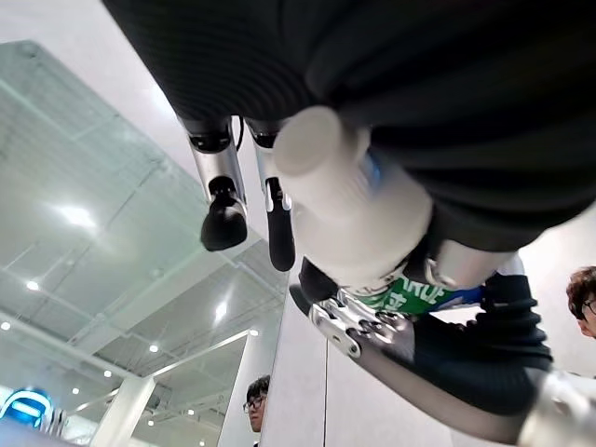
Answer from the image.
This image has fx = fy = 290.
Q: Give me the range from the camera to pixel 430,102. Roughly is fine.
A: Roughly 5 centimeters.
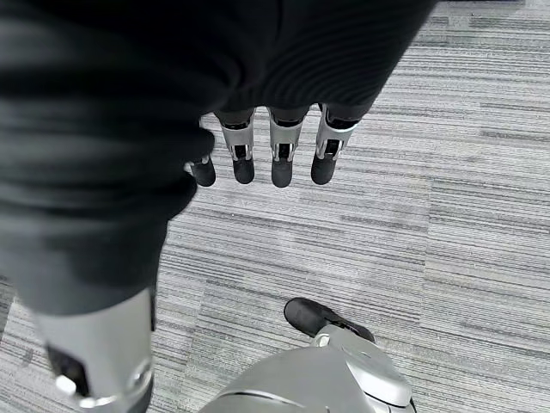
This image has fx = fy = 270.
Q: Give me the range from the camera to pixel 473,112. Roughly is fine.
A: Roughly 59 centimeters.
